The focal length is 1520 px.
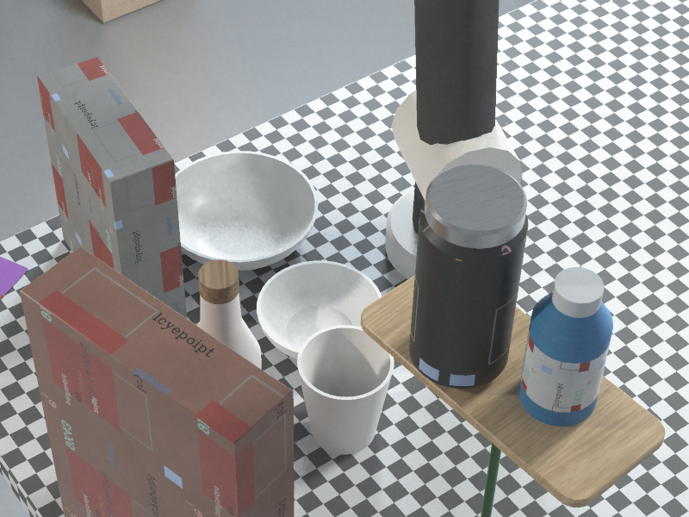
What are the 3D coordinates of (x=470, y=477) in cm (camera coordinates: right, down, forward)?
(10.7, 18.6, 129.0)

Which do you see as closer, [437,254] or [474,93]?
[437,254]

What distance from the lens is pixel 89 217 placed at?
4.420ft

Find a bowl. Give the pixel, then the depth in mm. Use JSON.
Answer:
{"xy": [244, 208], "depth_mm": 1502}

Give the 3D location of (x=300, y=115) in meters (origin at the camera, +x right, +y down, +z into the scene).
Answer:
(-0.047, -0.151, 1.606)

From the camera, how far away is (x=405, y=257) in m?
1.425

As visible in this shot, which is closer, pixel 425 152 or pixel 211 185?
pixel 425 152

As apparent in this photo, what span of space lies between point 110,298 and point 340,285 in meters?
0.416

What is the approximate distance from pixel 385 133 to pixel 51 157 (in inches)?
14.57

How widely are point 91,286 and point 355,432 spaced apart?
0.326m

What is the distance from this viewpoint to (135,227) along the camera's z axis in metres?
1.287

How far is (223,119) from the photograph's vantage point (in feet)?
8.317

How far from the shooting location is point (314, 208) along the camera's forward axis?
1449 millimetres

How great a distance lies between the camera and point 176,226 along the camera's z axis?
1313 mm

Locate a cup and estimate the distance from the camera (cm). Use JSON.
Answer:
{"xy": [344, 375], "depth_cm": 131.7}

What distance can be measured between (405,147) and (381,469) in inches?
11.55

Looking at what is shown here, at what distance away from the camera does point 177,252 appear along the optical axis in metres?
1.337

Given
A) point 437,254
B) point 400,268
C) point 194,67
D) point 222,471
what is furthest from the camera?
point 194,67

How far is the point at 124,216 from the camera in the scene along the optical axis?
127.2cm
